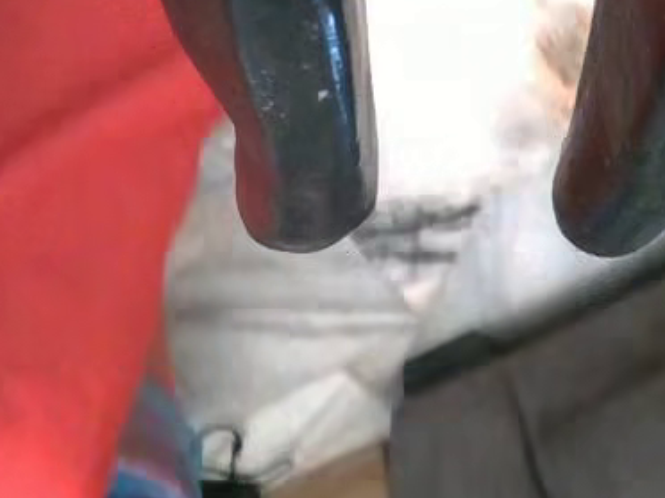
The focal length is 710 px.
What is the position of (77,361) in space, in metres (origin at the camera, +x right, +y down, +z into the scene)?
(-0.120, 0.053, 0.350)

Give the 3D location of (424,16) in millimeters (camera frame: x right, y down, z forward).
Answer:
(93, -234, 698)

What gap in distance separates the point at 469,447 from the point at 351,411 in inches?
10.67

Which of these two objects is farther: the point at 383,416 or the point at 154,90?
the point at 383,416

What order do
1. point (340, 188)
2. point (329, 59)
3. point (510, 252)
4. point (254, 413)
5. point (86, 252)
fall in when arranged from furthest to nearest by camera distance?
point (254, 413)
point (510, 252)
point (86, 252)
point (340, 188)
point (329, 59)

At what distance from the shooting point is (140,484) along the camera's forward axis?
28.36 inches

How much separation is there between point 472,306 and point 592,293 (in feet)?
0.600

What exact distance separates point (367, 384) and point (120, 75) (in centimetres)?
74.6

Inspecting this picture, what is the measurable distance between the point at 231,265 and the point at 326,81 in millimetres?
826

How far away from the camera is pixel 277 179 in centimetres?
7.7

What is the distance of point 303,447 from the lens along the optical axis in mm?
1150

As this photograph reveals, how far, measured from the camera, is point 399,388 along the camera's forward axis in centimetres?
108.4

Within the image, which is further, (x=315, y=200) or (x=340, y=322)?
(x=340, y=322)

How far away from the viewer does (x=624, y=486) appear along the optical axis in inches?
29.83

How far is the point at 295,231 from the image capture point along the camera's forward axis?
0.295 feet

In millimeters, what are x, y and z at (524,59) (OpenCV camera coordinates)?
(208, -206, 741)

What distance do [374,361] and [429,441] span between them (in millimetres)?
166

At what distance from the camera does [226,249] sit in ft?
2.824

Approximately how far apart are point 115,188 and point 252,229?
1.046 ft

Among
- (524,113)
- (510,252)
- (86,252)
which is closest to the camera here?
(86,252)

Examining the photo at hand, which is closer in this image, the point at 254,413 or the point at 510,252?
the point at 510,252

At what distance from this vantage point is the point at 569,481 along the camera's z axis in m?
0.792

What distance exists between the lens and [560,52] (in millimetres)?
740
